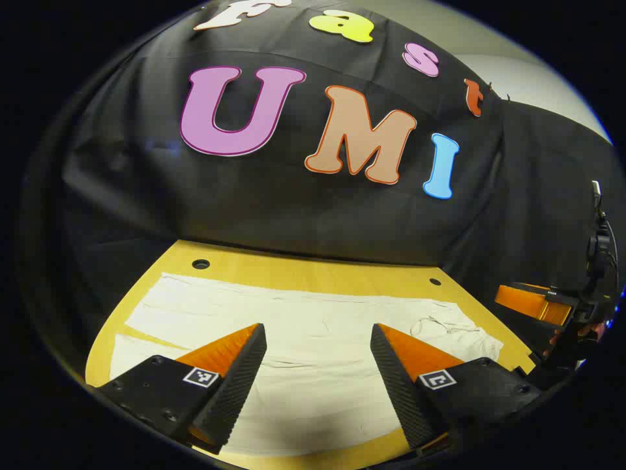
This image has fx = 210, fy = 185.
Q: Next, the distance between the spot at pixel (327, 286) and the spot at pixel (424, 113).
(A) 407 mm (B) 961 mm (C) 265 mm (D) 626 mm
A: D
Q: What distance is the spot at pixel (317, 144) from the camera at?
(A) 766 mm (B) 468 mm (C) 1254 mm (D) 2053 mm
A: B
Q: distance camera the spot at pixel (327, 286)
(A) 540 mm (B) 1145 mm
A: A
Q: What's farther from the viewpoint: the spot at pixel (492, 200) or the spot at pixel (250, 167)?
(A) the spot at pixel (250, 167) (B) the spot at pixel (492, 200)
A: B
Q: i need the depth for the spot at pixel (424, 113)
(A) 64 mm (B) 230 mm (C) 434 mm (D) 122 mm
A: C
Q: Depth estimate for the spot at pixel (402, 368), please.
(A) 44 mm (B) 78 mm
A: B
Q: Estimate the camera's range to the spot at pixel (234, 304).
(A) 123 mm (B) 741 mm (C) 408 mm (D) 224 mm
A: C
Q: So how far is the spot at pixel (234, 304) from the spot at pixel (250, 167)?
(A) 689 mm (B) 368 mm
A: B
